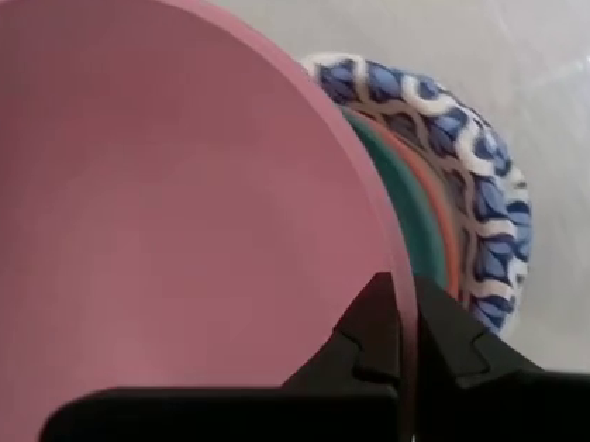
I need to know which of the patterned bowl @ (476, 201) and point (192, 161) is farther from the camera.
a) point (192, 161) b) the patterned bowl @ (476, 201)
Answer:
b
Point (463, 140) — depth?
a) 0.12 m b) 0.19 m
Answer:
b
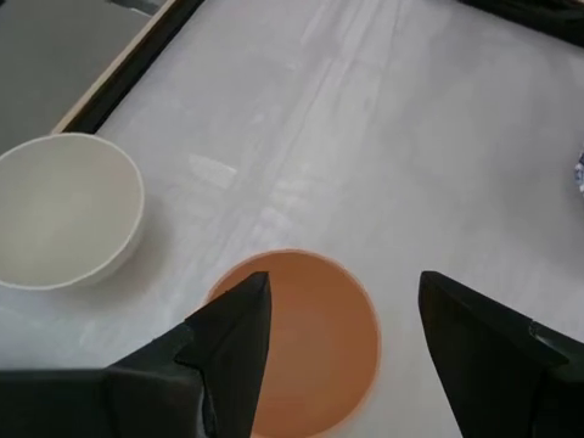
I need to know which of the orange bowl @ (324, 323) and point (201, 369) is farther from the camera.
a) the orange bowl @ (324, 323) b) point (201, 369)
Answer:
a
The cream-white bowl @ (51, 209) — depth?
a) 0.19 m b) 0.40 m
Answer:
b
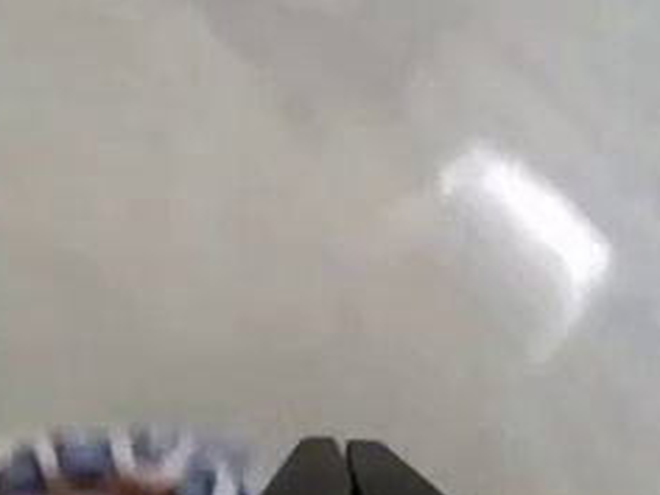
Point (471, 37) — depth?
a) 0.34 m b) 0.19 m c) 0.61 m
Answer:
a
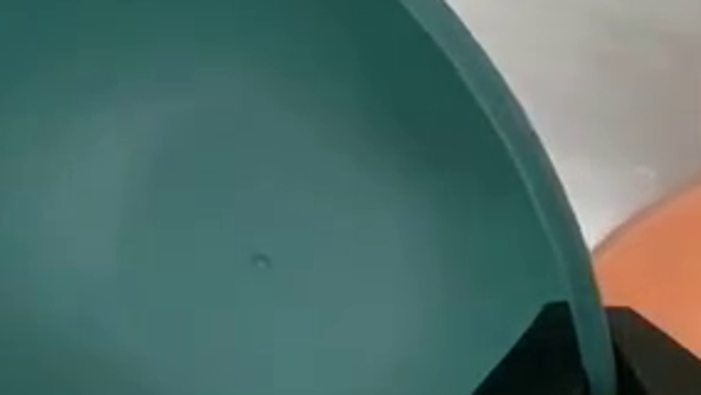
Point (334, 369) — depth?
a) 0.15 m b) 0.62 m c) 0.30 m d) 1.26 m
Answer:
a
